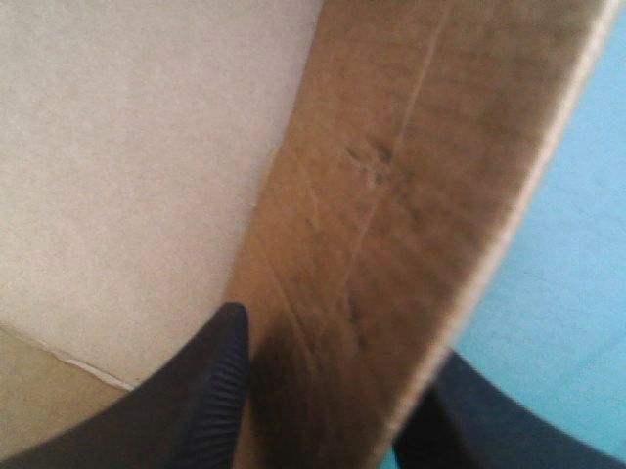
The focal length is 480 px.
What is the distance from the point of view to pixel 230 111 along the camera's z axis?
6.81 inches

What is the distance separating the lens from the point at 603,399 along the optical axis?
0.172 meters

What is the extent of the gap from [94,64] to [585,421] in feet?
0.715

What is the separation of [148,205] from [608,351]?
0.173 metres

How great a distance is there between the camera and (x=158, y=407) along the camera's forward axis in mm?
74

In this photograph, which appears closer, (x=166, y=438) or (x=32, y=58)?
(x=166, y=438)

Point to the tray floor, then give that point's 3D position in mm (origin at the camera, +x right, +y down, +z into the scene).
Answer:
(126, 148), at (-69, -24, 181)

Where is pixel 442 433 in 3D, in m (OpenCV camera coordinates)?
(0.020, 0.034, 0.075)

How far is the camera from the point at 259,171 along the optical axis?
175mm

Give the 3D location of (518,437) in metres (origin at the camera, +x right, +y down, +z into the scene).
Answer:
(0.029, 0.031, 0.068)

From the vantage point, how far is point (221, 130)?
0.175 meters

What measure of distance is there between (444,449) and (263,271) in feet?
0.263

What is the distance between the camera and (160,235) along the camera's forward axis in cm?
18.5

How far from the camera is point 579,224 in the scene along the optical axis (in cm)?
16.3

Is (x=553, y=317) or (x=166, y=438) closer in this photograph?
(x=166, y=438)

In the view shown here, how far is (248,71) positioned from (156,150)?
0.045 metres

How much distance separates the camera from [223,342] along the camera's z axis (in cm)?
9.6
